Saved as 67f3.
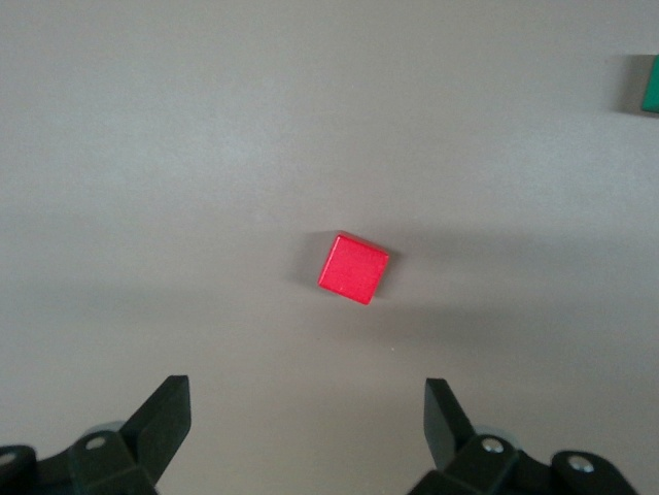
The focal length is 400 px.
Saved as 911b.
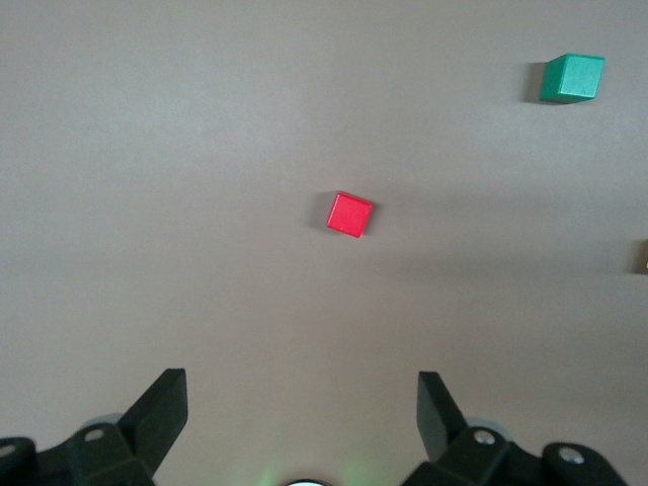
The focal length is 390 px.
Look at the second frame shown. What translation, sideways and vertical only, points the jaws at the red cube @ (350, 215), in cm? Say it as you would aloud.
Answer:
right: four centimetres, up: seven centimetres
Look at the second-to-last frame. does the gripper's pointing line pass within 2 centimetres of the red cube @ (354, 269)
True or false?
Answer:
false
